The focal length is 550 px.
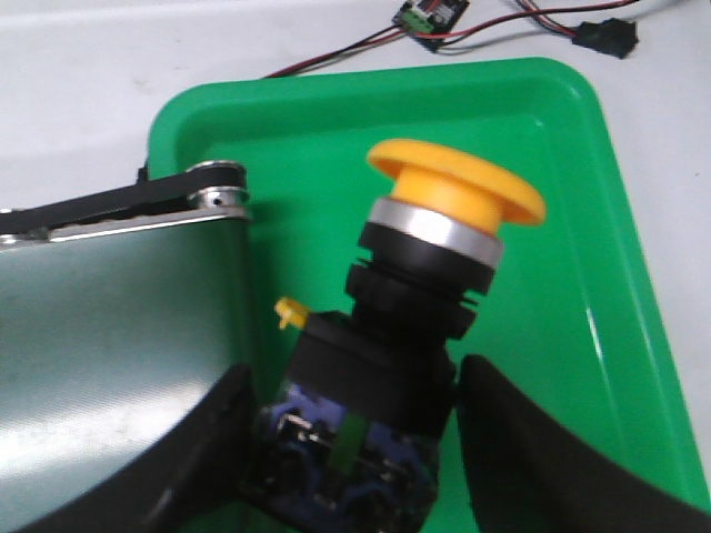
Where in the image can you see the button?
(423,300)

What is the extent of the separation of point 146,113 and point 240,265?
0.14 metres

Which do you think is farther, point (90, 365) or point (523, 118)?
point (523, 118)

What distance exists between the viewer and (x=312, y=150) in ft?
1.07

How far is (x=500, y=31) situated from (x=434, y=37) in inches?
2.07

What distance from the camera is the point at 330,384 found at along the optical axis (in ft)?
0.34

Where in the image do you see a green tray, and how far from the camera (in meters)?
(577,221), 0.334 meters

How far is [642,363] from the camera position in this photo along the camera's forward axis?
11.78 inches

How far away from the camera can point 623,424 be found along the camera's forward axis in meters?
0.31

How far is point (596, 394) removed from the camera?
1.040 ft

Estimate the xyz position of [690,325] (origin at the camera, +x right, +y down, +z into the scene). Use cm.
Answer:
(20.9, 4.5, 34.1)

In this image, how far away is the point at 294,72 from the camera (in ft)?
1.11

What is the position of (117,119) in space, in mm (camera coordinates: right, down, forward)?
(-135, -77, 316)

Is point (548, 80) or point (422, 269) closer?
point (422, 269)

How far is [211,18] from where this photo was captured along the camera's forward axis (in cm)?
34.3

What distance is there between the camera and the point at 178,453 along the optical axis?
80mm

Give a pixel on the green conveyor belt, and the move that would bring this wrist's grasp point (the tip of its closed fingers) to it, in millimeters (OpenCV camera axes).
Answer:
(110,322), offset (-101, -4, 107)

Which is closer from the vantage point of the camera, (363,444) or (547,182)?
(363,444)

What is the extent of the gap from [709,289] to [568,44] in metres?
0.19

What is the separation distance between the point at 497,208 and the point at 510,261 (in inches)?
9.11
